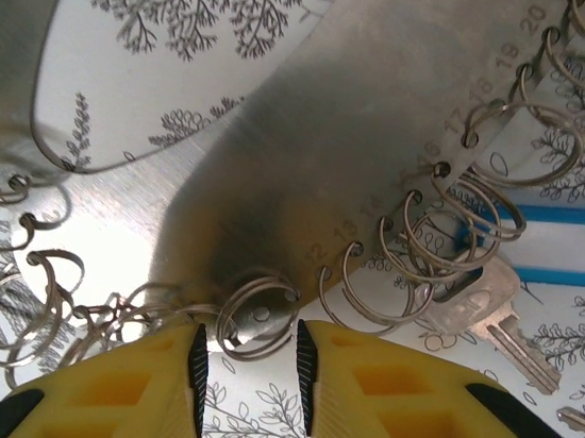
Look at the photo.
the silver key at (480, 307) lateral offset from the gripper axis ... Right 6.2 cm
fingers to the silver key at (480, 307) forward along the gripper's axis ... 1.6 cm
